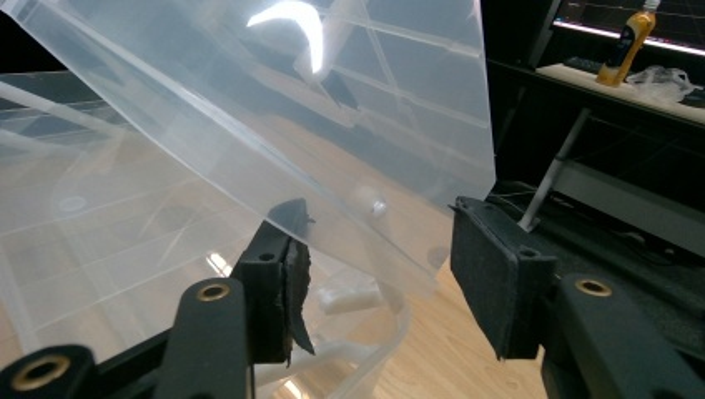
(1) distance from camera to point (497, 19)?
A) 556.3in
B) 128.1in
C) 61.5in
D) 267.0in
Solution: C
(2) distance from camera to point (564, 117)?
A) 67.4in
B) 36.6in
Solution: A
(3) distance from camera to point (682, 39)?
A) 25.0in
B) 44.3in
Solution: B
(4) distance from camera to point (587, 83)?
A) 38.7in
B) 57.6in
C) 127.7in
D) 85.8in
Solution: A
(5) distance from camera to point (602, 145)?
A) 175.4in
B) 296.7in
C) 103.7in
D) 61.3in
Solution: D
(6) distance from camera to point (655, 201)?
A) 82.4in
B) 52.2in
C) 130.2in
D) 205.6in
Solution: B
